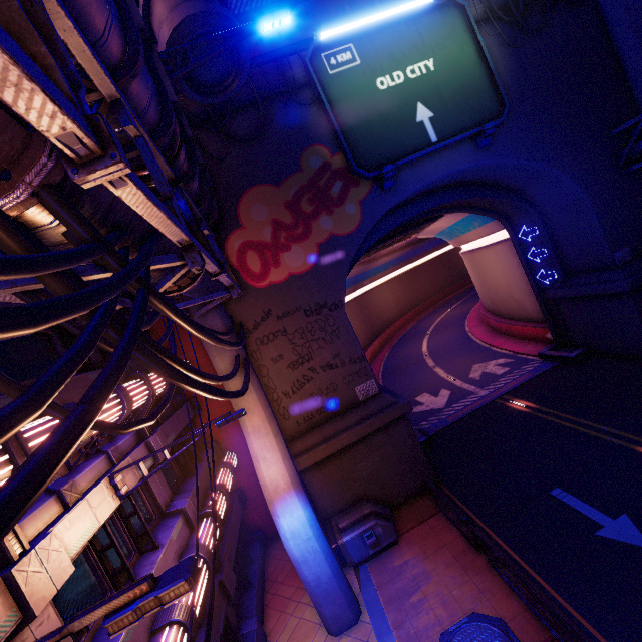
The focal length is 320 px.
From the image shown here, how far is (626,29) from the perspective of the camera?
15086 mm

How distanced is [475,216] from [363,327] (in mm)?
22666

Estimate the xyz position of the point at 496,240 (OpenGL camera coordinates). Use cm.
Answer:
(1300, 600, -2384)

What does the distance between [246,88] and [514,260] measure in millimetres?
19600

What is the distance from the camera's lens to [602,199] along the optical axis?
614 inches

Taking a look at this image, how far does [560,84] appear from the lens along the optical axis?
15.3 metres

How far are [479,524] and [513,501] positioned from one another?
4.93 ft

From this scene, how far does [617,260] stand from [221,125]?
62.9 feet

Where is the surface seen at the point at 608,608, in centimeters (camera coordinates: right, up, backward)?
(676, -676, -755)

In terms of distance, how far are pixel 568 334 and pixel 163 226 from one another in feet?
77.7

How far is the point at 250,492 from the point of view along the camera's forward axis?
15.0m

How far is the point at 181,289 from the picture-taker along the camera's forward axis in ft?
23.0

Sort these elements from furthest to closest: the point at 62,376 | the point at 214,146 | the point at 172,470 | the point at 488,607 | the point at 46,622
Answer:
the point at 214,146 > the point at 172,470 > the point at 488,607 > the point at 46,622 > the point at 62,376

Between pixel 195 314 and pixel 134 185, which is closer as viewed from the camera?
pixel 134 185

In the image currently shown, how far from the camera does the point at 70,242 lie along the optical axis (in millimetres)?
3240

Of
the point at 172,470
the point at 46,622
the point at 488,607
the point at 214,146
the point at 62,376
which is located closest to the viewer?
the point at 62,376

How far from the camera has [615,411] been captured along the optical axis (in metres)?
13.4

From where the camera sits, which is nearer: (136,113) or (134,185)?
(134,185)

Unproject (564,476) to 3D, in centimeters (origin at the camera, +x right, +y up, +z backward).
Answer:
(871, -558, -1149)

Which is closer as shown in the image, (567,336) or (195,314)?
(195,314)

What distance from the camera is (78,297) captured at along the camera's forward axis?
182 centimetres

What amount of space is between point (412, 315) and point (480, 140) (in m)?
40.2

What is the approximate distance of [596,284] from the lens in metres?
16.4
